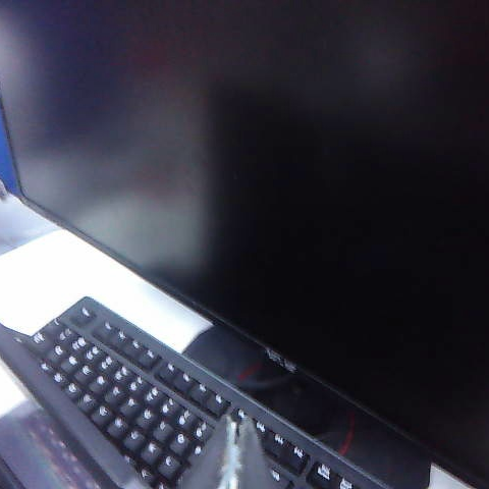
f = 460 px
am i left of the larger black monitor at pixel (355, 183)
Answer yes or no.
Yes.
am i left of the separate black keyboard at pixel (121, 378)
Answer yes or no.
No.
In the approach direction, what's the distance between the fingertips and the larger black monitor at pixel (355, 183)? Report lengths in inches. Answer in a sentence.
The forward distance from the fingertips along the approach axis to the larger black monitor at pixel (355, 183) is 5.9 in.
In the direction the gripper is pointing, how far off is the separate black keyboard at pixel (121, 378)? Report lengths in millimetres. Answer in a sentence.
The separate black keyboard at pixel (121, 378) lies ahead of the gripper tips, along the gripper axis, by 234 mm.
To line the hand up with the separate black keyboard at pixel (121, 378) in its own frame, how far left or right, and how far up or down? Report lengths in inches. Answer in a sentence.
In the end effector's frame, pointing the fingers straight at the separate black keyboard at pixel (121, 378) calls for a shift of 5.5 in left and 9.8 in down.
